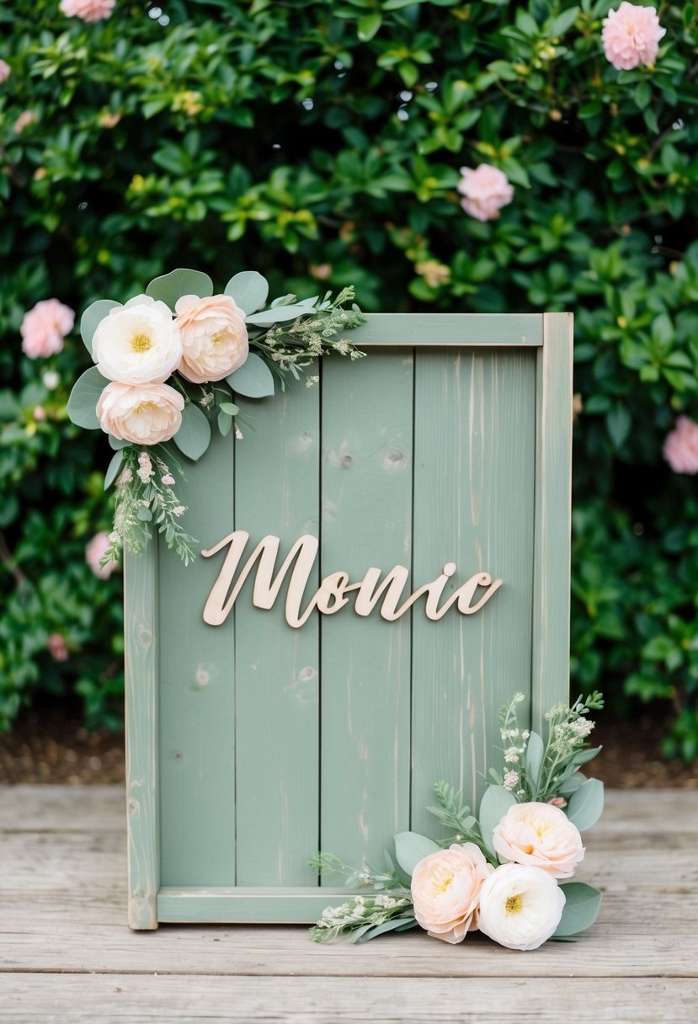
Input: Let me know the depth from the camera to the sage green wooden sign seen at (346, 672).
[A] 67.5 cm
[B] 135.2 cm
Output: [B] 135.2 cm
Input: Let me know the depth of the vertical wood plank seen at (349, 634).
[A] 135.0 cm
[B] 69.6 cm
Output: [A] 135.0 cm
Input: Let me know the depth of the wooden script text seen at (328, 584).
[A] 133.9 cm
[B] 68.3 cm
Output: [A] 133.9 cm
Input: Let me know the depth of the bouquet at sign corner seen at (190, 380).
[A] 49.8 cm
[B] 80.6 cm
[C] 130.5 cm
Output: [C] 130.5 cm
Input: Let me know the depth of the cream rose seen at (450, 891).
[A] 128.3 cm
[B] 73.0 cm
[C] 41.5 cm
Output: [A] 128.3 cm
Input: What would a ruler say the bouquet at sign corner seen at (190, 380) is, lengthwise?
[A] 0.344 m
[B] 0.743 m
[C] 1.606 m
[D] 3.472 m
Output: [A] 0.344 m
